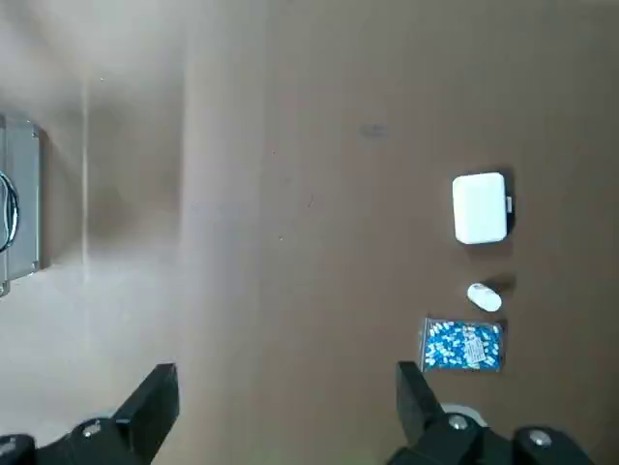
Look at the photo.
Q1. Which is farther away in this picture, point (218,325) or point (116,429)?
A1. point (218,325)

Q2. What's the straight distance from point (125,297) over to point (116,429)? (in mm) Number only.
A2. 610

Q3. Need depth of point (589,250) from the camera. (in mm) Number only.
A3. 620

